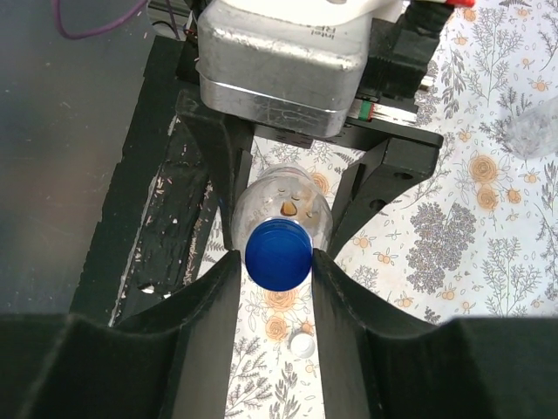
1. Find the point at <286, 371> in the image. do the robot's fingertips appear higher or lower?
higher
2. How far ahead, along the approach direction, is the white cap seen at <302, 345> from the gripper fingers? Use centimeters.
about 6.8 cm
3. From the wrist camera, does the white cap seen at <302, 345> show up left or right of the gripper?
right
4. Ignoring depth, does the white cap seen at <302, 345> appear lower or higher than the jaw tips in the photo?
lower
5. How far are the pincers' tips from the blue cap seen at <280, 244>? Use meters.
about 0.006 m
